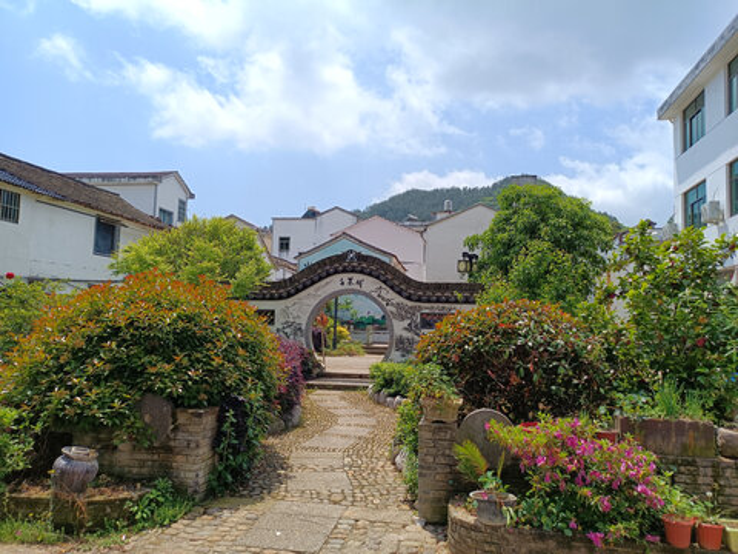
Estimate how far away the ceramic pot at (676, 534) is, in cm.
352.7
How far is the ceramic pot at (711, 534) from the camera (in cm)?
349.5
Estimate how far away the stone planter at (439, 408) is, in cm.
456.6
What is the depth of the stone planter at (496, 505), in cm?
377.7
